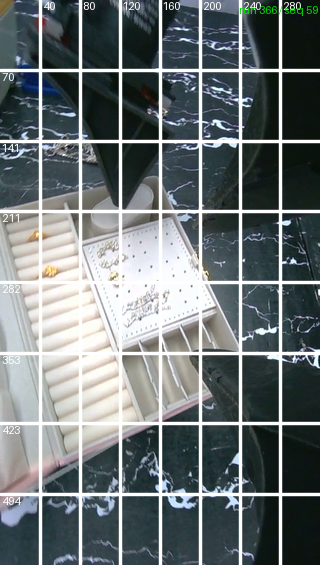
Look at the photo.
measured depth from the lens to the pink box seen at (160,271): 27.7 cm
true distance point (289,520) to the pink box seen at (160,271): 23.9 cm
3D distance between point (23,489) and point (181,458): 16.6 cm
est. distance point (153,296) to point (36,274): 11.1 cm
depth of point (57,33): 16.5 cm
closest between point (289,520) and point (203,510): Point (289,520)
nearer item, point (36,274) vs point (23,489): Point (23,489)
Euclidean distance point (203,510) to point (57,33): 39.5 cm
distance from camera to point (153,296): 26.7 cm
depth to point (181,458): 29.1 cm
